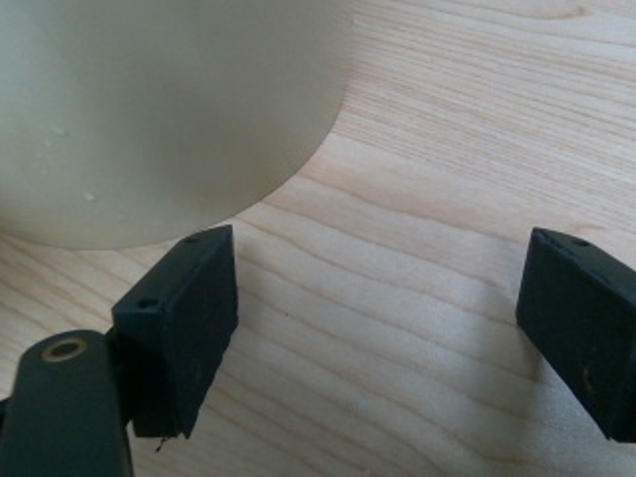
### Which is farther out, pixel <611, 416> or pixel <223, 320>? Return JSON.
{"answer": "pixel <223, 320>"}

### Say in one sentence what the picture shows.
A close view of an open black gripper over pale wood, with part of a smooth, rounded, greenish-grey object at the upper left.

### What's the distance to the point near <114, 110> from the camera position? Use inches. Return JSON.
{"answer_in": 3.2}

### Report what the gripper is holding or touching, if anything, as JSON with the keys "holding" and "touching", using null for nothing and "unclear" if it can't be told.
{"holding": null, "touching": "unclear"}

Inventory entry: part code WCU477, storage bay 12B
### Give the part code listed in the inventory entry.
WCU477

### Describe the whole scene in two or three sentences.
Two black gripper fingers stand apart over a light wooden surface with visible wavy grain. At the upper left is a smooth, pale greenish-grey object with a rounded edge, only partly in view. Soft shadows fall on the wood near the right finger.

